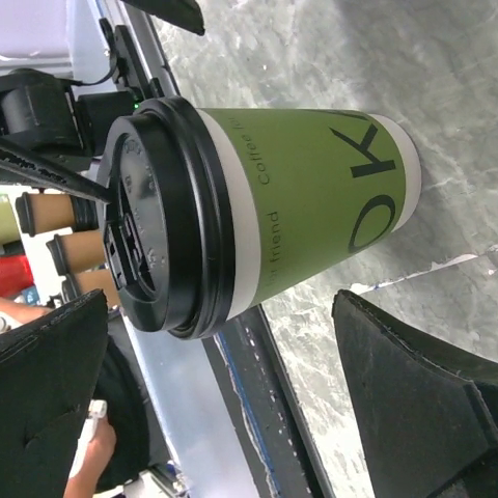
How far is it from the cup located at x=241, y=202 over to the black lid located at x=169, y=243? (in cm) 2.4 cm
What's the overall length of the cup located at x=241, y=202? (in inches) 4.8 in
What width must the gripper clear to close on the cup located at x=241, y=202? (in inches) 2.8 in
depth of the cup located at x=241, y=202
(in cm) 12.1 cm
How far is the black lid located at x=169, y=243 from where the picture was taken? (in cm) 11.7 cm
